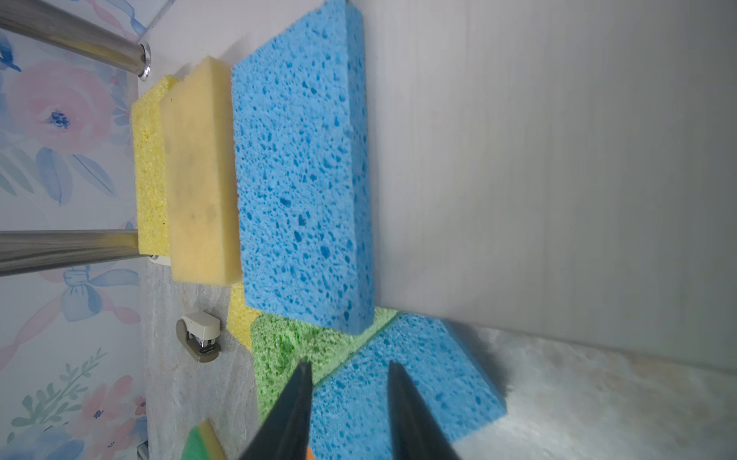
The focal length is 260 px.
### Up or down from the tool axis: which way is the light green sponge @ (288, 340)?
down

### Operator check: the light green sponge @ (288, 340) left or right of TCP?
left

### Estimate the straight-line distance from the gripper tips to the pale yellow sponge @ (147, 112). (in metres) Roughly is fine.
0.24 metres

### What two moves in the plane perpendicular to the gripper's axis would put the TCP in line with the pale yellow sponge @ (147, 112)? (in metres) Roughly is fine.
0.16 metres to the left and 0.07 metres up

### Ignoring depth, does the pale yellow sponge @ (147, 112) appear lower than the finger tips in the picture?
no

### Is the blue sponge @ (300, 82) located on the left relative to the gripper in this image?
yes

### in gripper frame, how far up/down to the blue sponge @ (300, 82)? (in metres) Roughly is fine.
0.09 metres up

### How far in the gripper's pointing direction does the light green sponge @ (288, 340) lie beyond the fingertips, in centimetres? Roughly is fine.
7 centimetres

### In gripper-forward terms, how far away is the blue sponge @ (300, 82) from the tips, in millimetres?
61 millimetres

